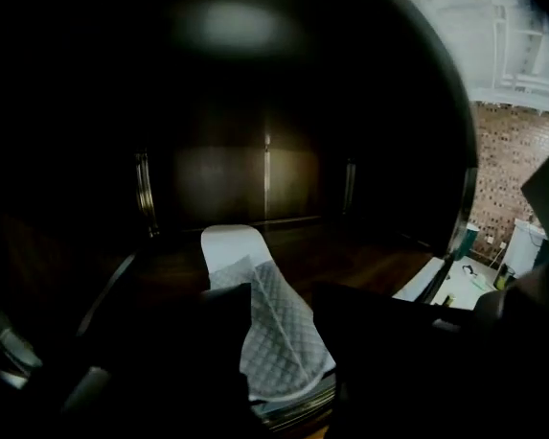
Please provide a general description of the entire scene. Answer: The view looks into a dark, wood-toned interior, with a pale, elongated item bearing a quilted grey section in the foreground. Dark gripper parts are visible near the bottom. At the right edge, a brighter room with a brick-patterned wall and a white ceiling can be seen.
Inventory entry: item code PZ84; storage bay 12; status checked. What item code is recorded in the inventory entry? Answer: PZ84
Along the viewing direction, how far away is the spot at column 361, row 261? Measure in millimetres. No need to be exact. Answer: 250
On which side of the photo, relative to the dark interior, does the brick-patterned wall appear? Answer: To the right of it
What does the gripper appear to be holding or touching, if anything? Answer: The dark gripper fingers appear to be on either side of a pale item with a quilted grey section, although contact is difficult to confirm.
